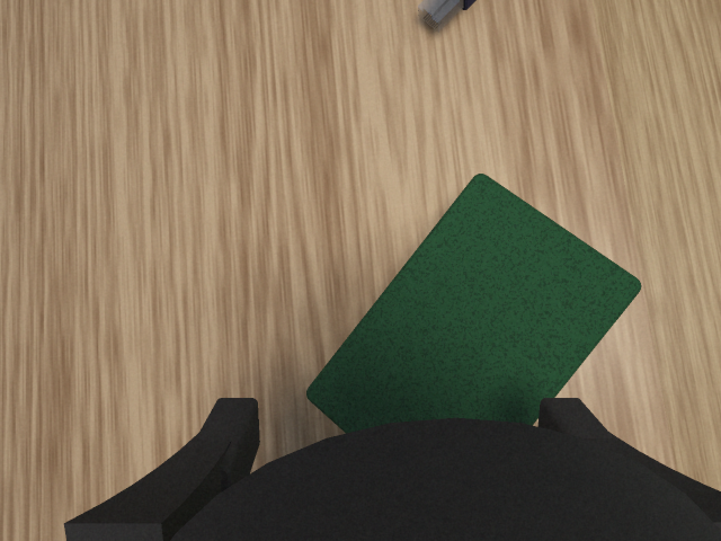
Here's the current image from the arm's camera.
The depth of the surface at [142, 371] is 220 millimeters.
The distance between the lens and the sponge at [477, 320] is 163 millimeters.
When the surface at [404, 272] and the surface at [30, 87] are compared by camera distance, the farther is the surface at [30, 87].
